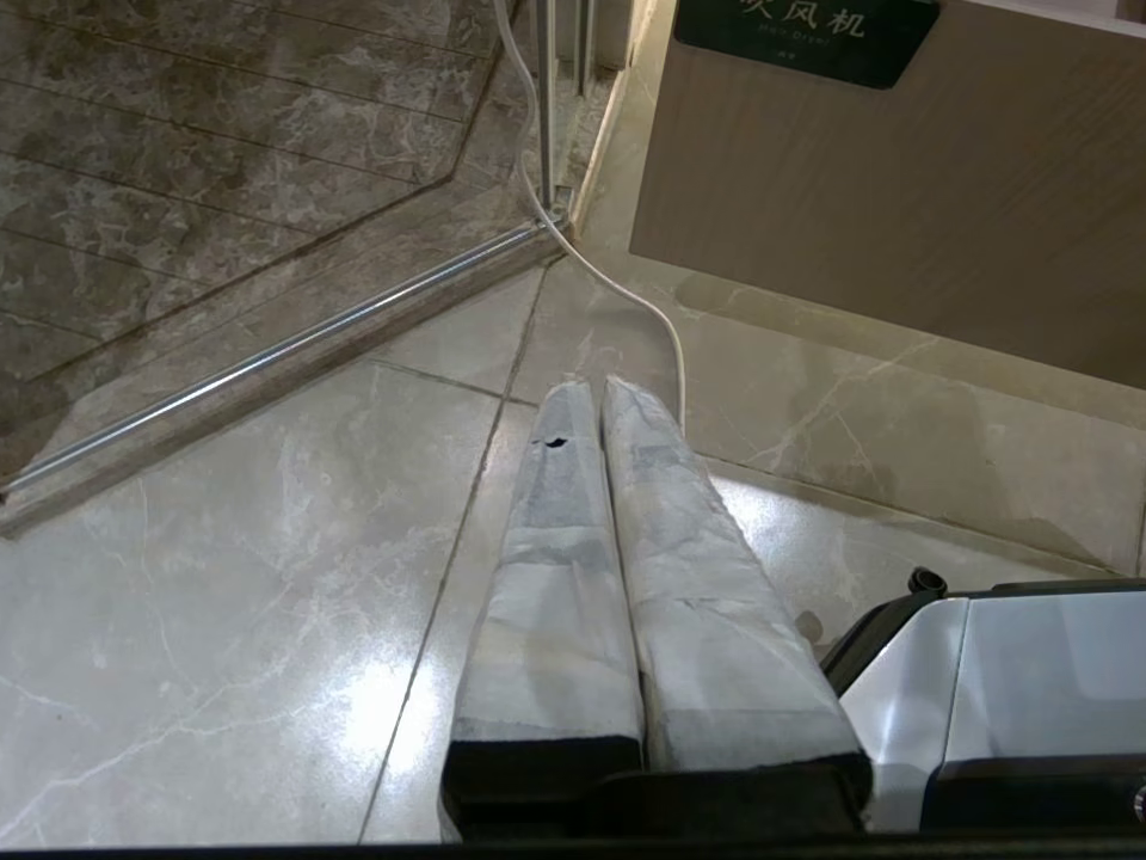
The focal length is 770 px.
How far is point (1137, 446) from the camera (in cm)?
70.7
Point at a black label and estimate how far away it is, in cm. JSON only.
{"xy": [848, 40], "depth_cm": 31.2}
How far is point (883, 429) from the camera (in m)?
0.712
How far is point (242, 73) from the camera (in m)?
0.791
